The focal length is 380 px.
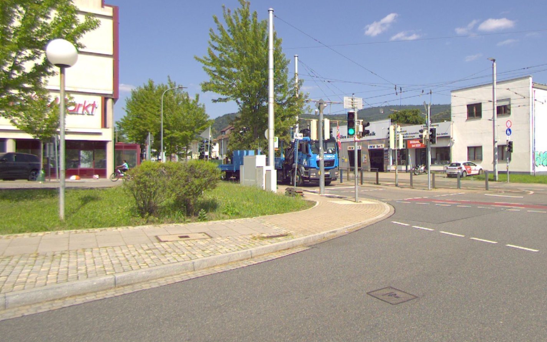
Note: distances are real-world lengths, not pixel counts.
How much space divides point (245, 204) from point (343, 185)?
38.6ft

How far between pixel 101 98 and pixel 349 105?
2907 cm

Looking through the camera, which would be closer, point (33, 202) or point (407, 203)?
point (33, 202)

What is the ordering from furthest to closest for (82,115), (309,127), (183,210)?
1. (82,115)
2. (309,127)
3. (183,210)

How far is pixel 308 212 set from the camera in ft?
31.8

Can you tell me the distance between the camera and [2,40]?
7.93 metres

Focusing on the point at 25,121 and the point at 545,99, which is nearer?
the point at 25,121

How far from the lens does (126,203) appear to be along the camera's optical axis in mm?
9305

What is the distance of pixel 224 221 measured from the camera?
811cm

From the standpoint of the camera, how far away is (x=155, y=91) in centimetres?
4909

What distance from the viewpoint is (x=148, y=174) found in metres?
8.34

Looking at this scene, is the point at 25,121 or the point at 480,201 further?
the point at 25,121

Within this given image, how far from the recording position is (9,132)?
3231 centimetres

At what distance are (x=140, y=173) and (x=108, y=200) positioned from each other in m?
2.25

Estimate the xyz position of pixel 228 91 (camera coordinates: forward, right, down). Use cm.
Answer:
(2402, -283, -483)

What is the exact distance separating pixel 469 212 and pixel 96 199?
1011 centimetres

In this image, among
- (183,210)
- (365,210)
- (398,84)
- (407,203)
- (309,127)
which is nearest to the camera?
(183,210)

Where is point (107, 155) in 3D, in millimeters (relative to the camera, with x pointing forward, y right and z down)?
(35840, -15391, -1422)

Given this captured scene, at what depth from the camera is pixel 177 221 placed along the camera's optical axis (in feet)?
25.8

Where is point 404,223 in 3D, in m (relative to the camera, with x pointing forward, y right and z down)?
(8.60, 3.02, 1.16)

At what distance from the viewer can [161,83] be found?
42094 mm

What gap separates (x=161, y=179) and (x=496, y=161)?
3667cm

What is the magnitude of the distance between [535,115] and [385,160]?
1784 centimetres
